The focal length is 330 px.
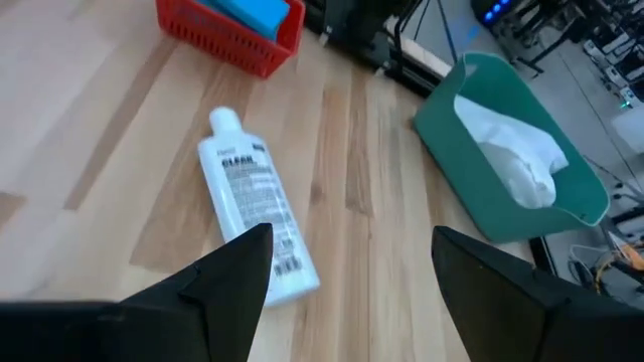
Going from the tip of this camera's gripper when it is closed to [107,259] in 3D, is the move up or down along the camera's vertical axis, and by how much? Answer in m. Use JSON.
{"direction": "down", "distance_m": 0.034}

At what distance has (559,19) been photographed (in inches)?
161.92

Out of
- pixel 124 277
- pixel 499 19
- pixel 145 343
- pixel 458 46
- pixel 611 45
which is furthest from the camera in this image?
pixel 611 45

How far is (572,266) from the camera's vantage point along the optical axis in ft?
7.872

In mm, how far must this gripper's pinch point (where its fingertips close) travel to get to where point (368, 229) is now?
261

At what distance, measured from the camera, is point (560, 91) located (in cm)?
455.7

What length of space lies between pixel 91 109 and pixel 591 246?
3523mm

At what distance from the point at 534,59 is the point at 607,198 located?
492.0 cm

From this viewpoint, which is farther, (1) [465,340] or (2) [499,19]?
(2) [499,19]

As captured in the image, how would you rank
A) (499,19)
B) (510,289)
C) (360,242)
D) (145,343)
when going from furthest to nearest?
(499,19) → (360,242) → (510,289) → (145,343)

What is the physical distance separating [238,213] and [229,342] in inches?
7.51

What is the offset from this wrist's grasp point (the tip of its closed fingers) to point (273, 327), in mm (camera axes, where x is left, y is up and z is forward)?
(50, -96, 151)

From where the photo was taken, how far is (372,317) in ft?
1.025

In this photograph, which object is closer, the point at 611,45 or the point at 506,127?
the point at 506,127

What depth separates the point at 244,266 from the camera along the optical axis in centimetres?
7.9

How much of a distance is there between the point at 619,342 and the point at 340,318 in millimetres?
269

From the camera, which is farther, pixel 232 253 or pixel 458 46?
pixel 458 46

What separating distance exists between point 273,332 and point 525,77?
4863 mm

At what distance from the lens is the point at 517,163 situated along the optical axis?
0.446 meters

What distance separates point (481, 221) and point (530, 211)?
0.071 meters

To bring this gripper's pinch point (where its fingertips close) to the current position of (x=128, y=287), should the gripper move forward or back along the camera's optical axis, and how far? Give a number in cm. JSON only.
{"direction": "forward", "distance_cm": 11.3}

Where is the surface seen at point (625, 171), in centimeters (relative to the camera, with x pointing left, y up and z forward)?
(-394.1, 15.2, 421.5)

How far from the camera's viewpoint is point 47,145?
0.784ft

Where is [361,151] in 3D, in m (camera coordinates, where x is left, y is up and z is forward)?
(-0.051, 0.041, 0.425)

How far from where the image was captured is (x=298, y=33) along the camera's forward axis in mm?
374

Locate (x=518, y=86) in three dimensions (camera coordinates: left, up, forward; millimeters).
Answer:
(-326, 160, 538)

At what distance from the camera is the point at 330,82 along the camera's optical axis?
46.4 cm
